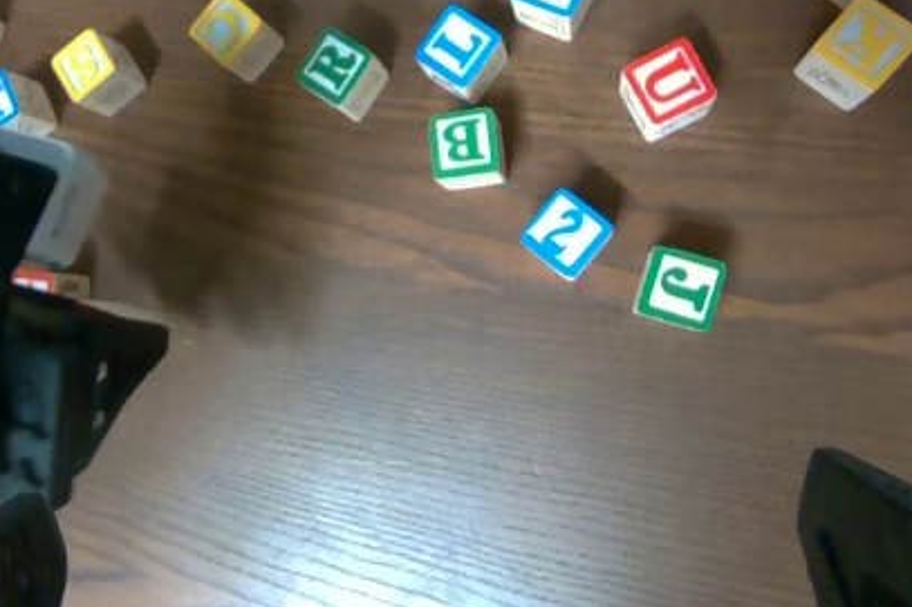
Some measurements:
Operator: The block at (848, 66) is the target. Which way does the green-framed cube at (684, 281) have to move in the image to reach it, right or left?
Robot: right
Operator: With the gripper camera view in mind, would the green-framed cube at (684, 281) be narrower than 0.01m?
Robot: no
Operator: The green-framed cube at (684, 281) stays where it is. Does the block at (848, 66) need to move up or down in the image to get there?
Robot: down
